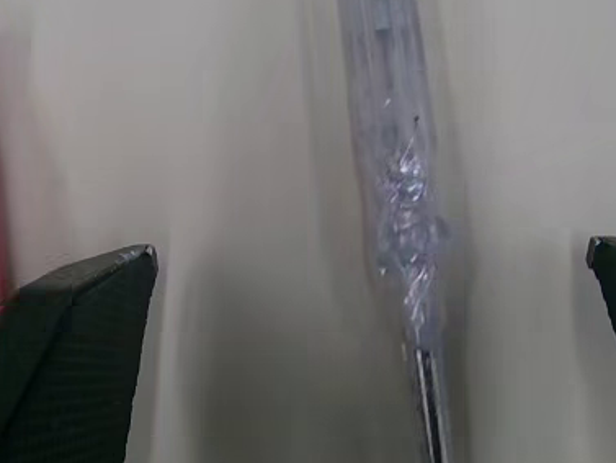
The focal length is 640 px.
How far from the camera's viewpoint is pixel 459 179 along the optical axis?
0.372 feet

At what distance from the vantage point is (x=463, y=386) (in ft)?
0.346

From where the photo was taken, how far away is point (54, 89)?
0.123 meters

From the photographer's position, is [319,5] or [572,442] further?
[319,5]

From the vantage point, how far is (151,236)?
11.5 cm

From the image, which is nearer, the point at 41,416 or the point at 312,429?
the point at 41,416

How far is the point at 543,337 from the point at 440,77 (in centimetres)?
5.0

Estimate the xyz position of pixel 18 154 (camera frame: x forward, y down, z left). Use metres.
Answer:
(0.120, -0.014, 0.054)

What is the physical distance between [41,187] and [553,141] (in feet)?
0.308

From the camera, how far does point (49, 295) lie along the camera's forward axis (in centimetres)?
7.3

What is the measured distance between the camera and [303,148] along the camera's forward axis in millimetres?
117

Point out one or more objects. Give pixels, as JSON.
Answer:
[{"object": "clear screwdriver", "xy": [394, 202]}]

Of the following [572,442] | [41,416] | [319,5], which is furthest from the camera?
[319,5]

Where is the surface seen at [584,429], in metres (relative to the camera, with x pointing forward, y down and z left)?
(0.103, 0.032, -0.044)

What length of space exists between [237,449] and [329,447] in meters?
0.015

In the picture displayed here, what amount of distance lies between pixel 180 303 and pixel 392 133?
0.048 meters

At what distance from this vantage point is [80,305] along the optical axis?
0.241ft

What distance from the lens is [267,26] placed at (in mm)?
124
